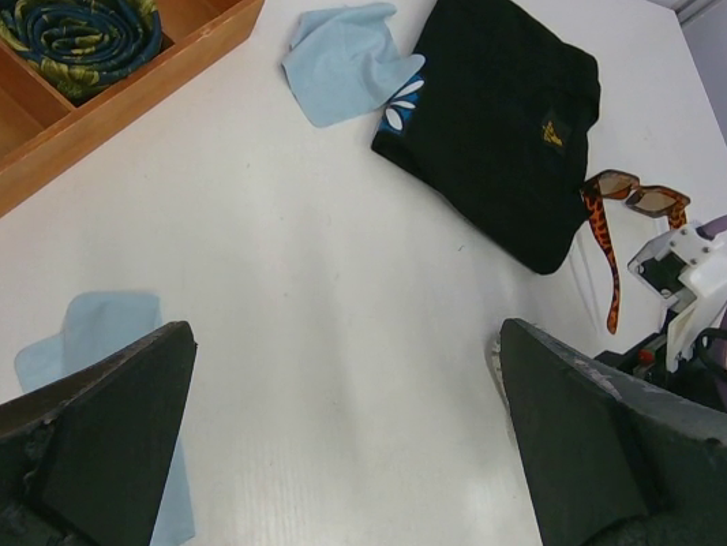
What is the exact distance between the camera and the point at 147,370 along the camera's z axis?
11.4cm

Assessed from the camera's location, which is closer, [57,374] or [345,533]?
[57,374]

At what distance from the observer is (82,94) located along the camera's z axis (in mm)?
303

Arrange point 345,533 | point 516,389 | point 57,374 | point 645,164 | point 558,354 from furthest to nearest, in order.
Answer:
point 645,164 > point 345,533 > point 57,374 > point 516,389 > point 558,354

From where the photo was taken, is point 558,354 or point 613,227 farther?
point 613,227

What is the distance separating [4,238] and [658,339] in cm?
38.7

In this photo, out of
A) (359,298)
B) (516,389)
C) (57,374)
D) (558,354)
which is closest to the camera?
(558,354)

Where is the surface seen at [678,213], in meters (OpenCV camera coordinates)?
(0.339, -0.064, 0.574)

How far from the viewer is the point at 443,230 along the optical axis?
452 millimetres

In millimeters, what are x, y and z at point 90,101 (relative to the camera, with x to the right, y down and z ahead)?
(-156, -98, 297)

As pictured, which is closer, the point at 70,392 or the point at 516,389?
the point at 70,392

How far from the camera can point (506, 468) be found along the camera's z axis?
1.341 feet

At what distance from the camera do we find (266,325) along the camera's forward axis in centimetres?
35.6

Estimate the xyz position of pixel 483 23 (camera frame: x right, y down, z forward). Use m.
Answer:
(0.119, -0.247, 0.523)

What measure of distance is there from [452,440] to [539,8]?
51.4 cm

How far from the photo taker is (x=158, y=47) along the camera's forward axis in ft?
1.058

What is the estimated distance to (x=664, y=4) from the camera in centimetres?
80.6

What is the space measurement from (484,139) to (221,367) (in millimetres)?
303

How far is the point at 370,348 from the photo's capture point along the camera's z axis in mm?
386

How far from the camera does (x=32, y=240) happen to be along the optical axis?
30.4 cm

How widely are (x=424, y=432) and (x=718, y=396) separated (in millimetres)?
182

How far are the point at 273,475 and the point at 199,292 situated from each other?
0.405 feet

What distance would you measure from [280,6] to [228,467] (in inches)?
14.45
